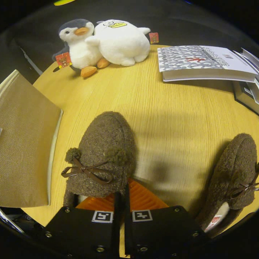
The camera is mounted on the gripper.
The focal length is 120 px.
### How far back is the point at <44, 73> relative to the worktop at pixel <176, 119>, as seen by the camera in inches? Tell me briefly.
That's about 9.3 in.

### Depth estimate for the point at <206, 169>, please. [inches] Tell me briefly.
About 6.2 in.

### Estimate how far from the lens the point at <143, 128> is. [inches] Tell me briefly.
The camera is 8.2 in from the point at <143, 128>.

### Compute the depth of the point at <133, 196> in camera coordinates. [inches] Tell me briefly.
About 3.7 in.

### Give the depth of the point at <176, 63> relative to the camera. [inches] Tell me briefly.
That's 8.3 in.

